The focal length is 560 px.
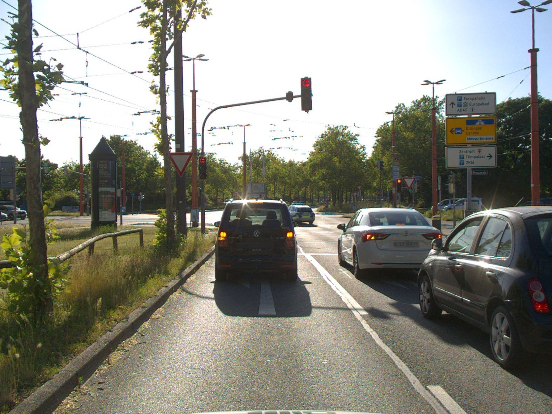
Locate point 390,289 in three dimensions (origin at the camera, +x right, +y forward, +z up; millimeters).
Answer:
(2109, 10332, -1455)

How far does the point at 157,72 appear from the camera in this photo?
50.0ft

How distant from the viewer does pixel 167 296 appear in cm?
886

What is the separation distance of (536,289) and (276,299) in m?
4.71

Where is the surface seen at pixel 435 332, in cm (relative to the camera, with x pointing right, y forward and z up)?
(197, 692, -147)

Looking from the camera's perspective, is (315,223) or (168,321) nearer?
(168,321)

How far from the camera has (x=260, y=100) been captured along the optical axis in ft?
67.6

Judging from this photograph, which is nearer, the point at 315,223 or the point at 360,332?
the point at 360,332

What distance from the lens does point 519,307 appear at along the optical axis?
5.28m

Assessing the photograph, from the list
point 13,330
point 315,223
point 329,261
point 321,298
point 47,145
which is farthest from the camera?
point 315,223

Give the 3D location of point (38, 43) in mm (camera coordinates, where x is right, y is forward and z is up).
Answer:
(-2826, 6540, 1852)

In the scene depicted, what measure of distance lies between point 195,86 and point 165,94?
28553mm

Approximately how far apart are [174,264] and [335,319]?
515 cm

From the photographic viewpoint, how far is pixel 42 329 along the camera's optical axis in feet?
19.7

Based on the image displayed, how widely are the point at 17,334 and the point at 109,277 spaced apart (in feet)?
11.3

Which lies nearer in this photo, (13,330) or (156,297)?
(13,330)

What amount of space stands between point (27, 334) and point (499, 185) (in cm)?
7686

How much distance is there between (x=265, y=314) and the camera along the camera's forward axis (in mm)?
7943

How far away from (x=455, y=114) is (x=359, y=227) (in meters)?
15.3

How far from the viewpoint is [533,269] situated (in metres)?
5.27

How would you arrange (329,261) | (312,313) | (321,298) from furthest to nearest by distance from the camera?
(329,261) → (321,298) → (312,313)

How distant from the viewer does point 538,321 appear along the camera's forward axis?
507cm

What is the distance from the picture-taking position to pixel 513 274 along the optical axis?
5.39m
